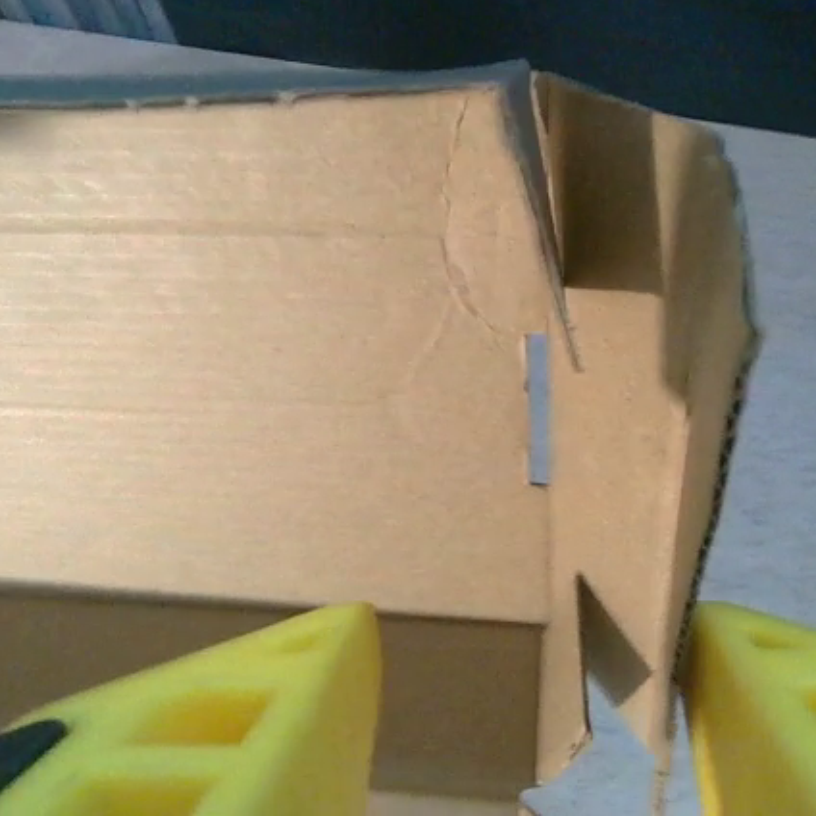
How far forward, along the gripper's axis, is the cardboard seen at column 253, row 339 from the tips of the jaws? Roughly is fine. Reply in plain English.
Ignoring sideways offset, the cardboard seen at column 253, row 339 is ahead of the fingertips along the gripper's axis by 8 cm.

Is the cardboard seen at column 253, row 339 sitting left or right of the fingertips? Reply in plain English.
To center on the cardboard seen at column 253, row 339, the arm must translate left.

